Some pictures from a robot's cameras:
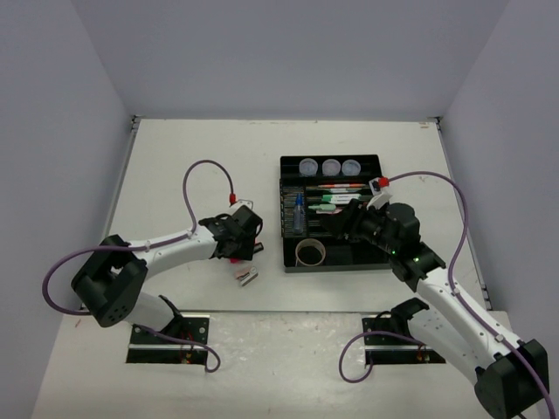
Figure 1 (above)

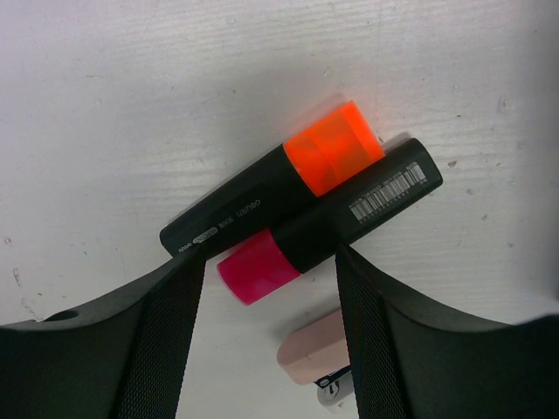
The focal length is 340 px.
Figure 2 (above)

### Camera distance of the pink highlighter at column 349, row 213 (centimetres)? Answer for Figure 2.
14.1cm

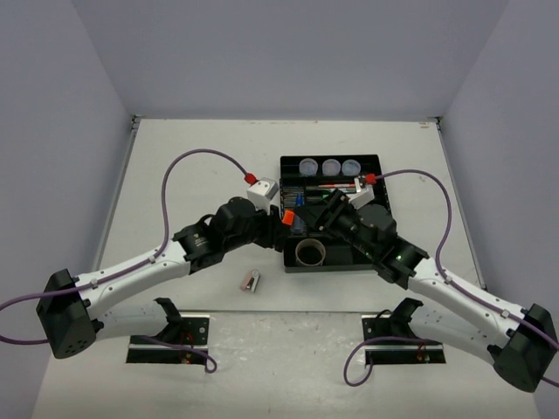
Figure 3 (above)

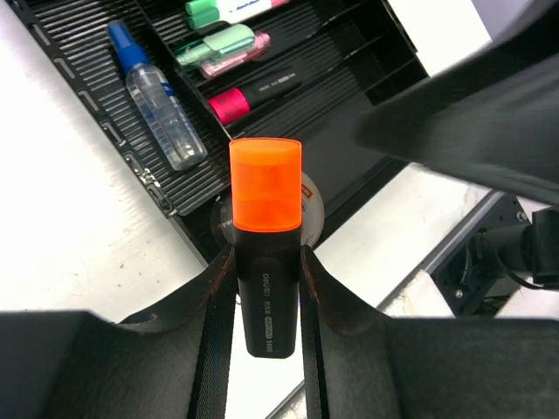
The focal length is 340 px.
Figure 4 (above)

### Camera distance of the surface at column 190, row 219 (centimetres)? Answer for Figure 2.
15.0cm

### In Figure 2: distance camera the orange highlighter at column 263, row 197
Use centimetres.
14.1cm

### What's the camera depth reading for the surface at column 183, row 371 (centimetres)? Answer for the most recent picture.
6.5cm

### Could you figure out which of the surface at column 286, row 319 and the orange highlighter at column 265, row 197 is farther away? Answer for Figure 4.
the surface at column 286, row 319

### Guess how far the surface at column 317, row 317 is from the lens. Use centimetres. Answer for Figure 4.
7.3cm

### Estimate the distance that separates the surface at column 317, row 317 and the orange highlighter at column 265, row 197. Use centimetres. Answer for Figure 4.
5.7cm

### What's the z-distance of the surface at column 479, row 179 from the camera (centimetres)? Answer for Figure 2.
14.8cm

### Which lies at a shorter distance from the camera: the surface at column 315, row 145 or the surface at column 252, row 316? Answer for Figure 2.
the surface at column 315, row 145

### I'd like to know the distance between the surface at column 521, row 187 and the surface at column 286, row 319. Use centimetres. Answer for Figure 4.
10.1cm

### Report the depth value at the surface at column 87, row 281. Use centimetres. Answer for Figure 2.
18.0cm

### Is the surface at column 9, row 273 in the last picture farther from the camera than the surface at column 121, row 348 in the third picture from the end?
yep

